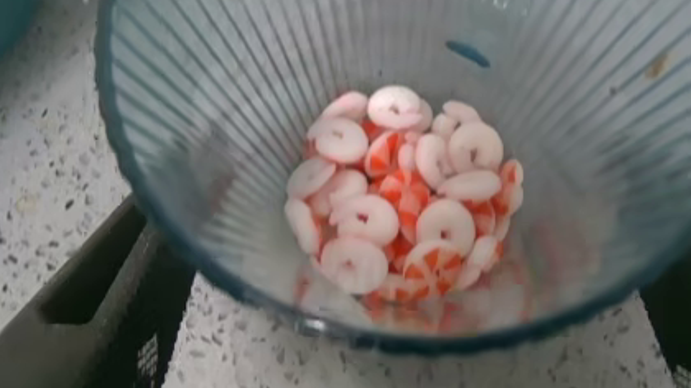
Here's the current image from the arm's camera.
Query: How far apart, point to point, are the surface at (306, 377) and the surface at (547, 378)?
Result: roughly 2.8 in
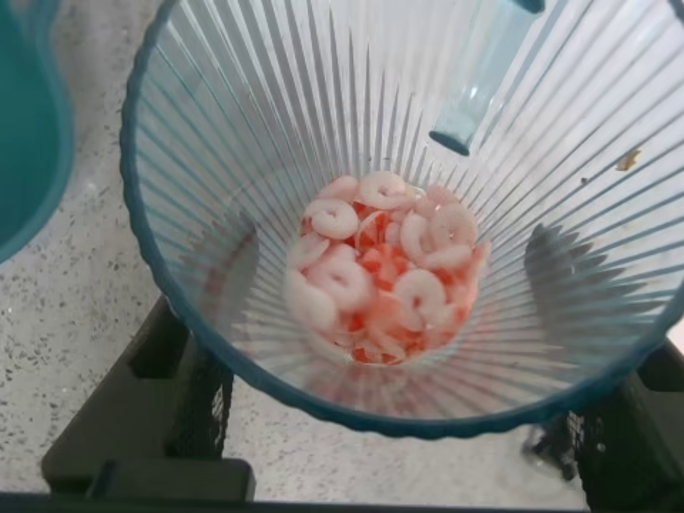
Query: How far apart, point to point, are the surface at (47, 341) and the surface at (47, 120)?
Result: roughly 5.0 in
